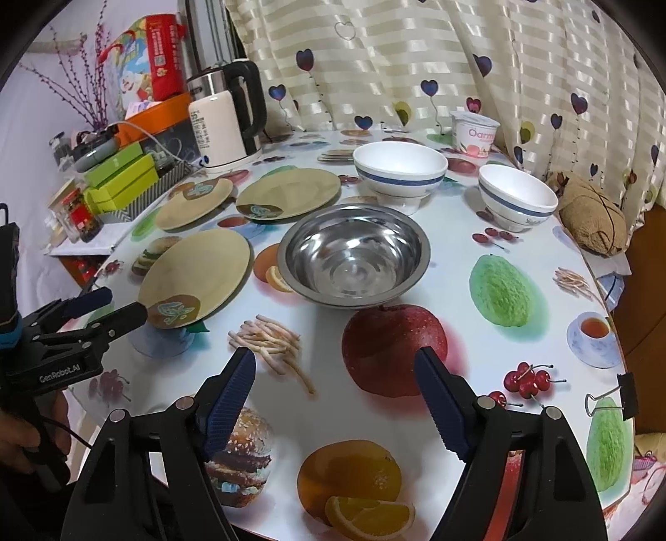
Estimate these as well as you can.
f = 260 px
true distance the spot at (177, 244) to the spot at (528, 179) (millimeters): 490
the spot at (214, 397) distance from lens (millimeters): 73
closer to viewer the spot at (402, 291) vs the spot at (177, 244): spot at (402, 291)
